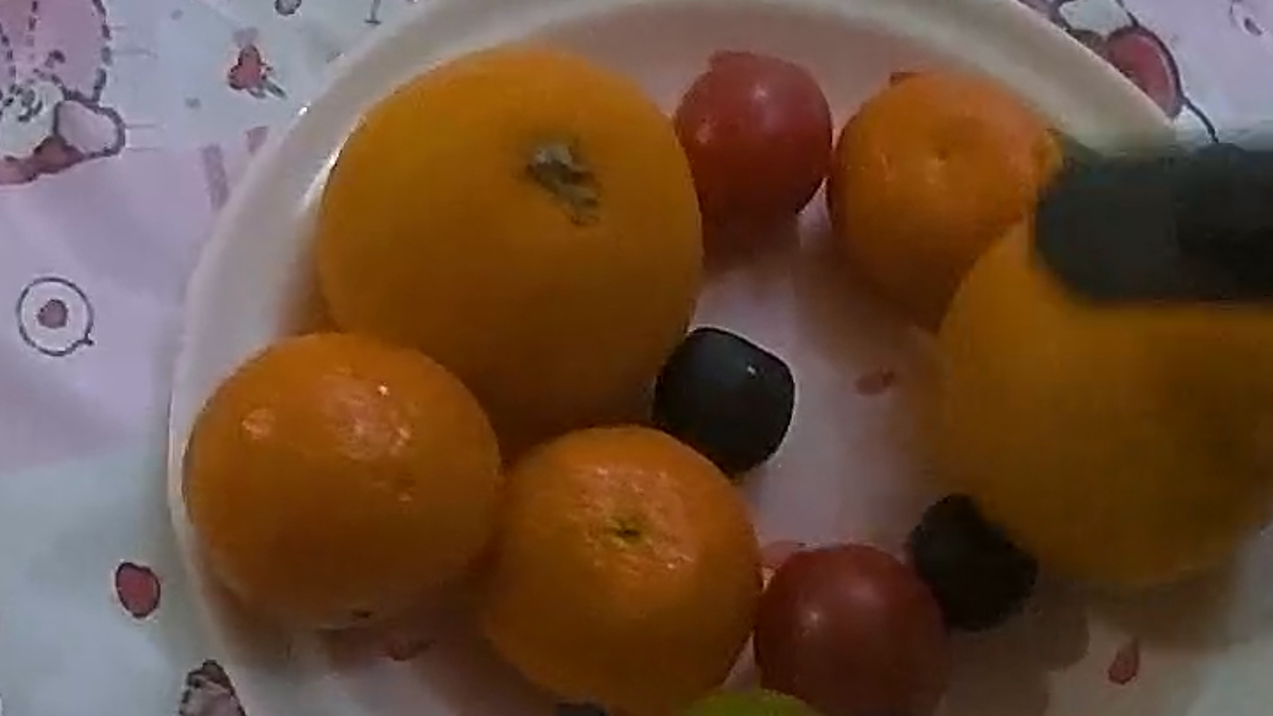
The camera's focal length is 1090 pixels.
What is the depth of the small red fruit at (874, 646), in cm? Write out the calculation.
Physical size ≈ 3.1 cm
Edges: (769, 585), (944, 687)
Apparent size = √((944 - 769)² + (687 - 585)²) = 203 px
Depth = focal length × physical size / apparent size = 1090 × 3.1 / 203 = 16.6 cm
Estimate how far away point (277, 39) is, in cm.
19.0
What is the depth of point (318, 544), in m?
0.13
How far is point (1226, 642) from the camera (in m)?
0.17
